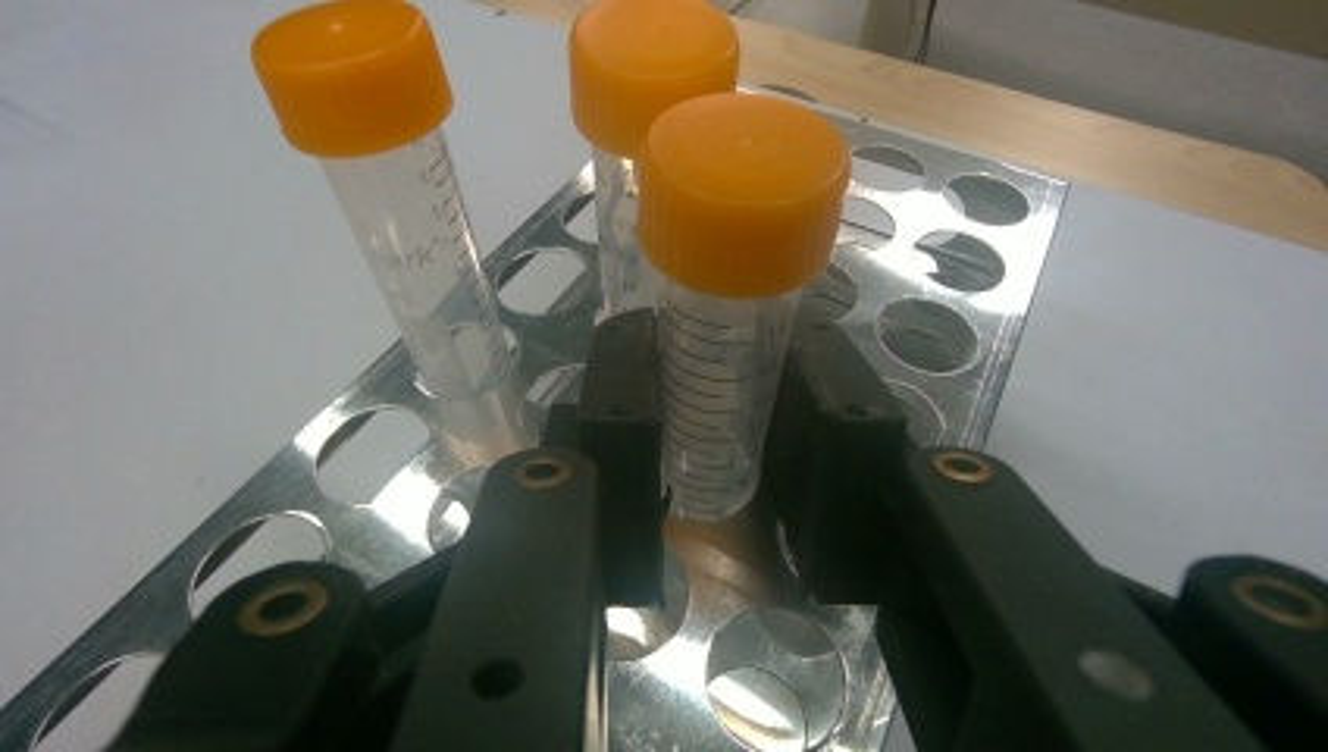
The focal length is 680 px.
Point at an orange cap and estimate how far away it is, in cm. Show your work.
Pixel: (349, 64)
Edge pixels: (273, 103), (437, 48)
Apparent size = √((437 - 273)² + (103 - 48)²) = 173 px
True size ≈ 2.0 cm
Depth = focal length × true size / apparent size = 680 × 2.0 / 173 = 7.9 cm
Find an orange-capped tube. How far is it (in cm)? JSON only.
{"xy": [743, 158], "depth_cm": 6.0}
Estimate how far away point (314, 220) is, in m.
0.258
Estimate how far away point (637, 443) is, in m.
0.076
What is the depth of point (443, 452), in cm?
11.3
